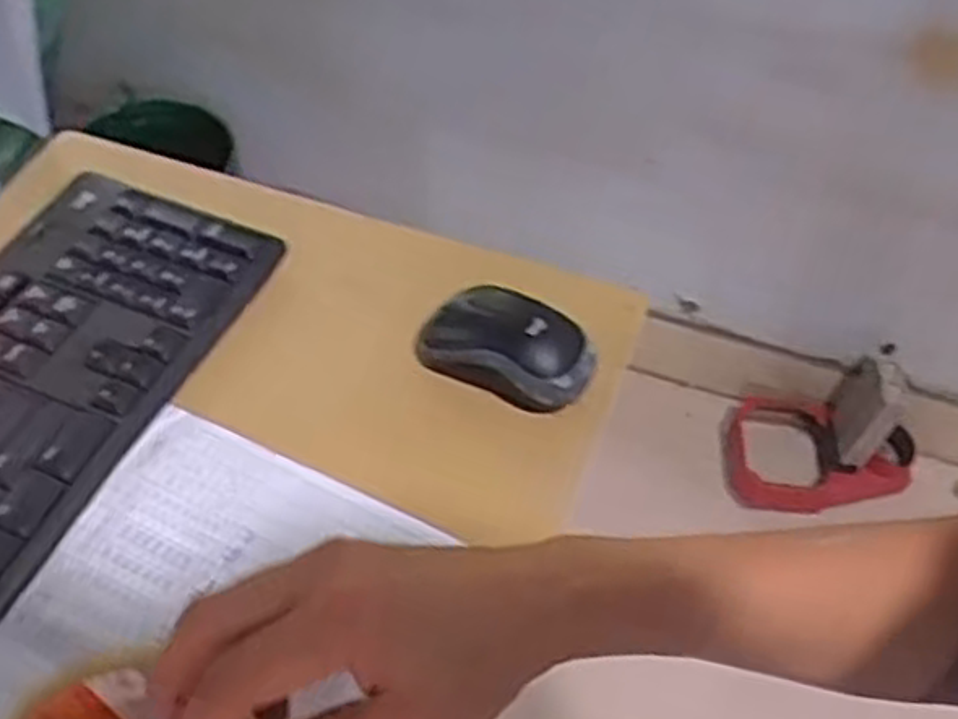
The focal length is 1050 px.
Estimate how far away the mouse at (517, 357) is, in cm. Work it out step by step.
Endpoints: (428, 316), (589, 384)
Real size ≈ 9.3 cm
Size in the image = sqrt((589 - 428)^2 + (384 - 316)^2) = 175 px
Depth = focal length * real size / size in the image = 1050 * 9.3 / 175 = 55.8 cm
